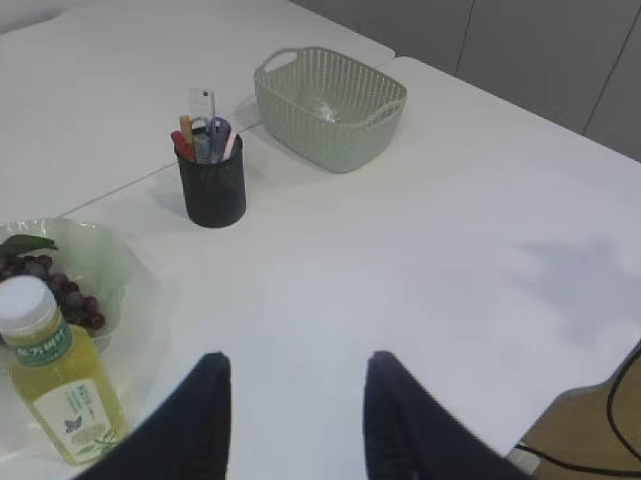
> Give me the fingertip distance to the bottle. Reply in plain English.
I estimate 0.334 m.
